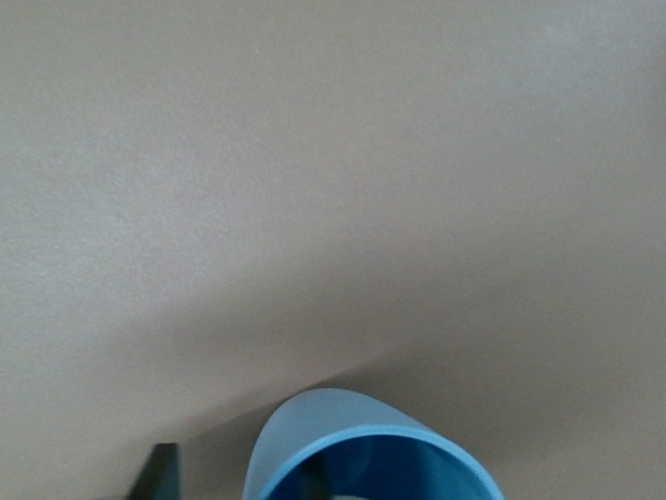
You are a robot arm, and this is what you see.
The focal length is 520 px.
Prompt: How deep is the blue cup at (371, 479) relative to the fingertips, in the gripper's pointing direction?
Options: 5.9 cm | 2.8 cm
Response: 5.9 cm

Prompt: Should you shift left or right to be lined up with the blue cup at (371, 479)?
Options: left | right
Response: right

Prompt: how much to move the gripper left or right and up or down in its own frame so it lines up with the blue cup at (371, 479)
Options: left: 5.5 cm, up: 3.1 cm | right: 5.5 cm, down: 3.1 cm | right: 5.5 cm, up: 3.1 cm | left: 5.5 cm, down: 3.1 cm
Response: right: 5.5 cm, down: 3.1 cm

